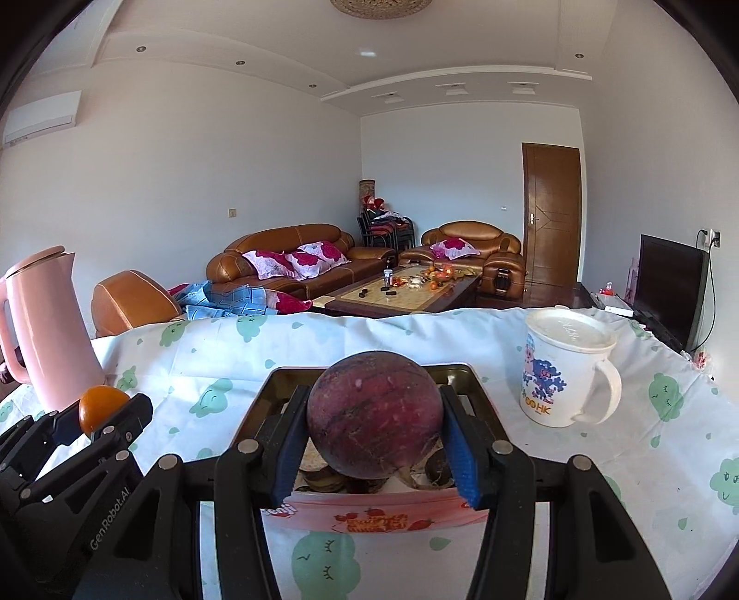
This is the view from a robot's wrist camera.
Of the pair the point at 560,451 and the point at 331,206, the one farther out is the point at 331,206.
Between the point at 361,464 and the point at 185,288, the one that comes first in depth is the point at 361,464.
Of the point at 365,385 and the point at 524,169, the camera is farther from the point at 524,169.
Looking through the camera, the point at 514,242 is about 11.0 feet away.
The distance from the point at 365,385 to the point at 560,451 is 0.7 feet.
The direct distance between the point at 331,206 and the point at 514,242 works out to 8.6 feet.
